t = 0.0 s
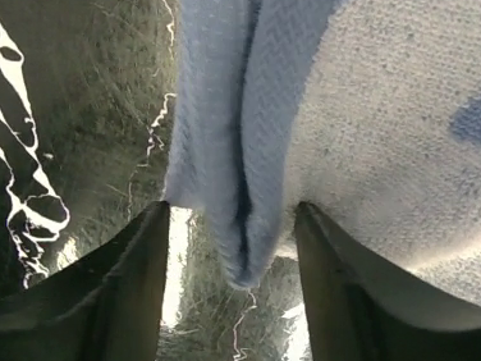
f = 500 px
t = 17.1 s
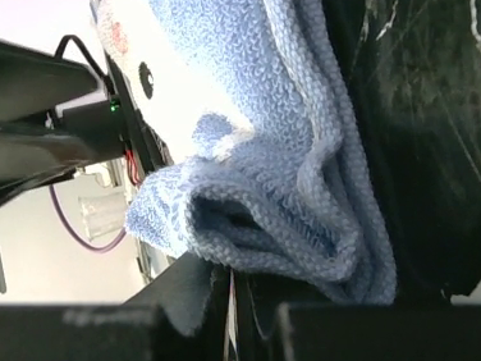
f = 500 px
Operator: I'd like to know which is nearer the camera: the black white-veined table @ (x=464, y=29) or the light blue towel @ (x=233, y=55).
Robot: The black white-veined table
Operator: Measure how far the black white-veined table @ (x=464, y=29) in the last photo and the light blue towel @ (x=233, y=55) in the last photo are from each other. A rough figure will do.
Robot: Around 5 cm
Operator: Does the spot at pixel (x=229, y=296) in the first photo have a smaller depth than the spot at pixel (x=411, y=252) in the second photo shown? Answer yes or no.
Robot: No
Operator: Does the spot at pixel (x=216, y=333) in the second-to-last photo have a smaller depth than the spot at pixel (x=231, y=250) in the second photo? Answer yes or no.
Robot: No
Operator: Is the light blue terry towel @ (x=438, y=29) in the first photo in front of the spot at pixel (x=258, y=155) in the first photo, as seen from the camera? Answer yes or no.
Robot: Yes
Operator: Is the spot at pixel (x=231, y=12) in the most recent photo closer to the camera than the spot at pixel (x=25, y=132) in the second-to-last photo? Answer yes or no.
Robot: Yes
